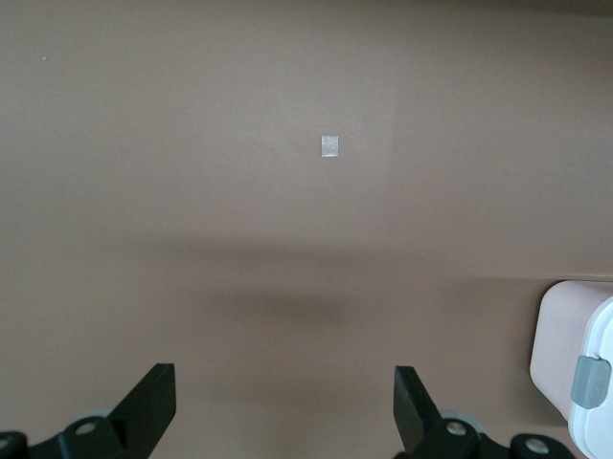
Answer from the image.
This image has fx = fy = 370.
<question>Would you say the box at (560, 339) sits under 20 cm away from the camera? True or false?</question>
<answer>false</answer>
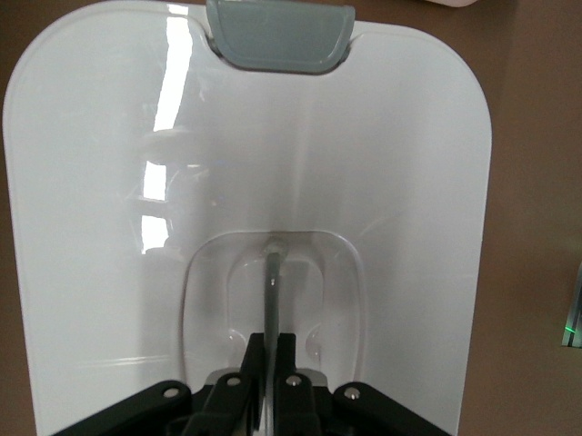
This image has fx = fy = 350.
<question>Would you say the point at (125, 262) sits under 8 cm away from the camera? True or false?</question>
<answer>false</answer>
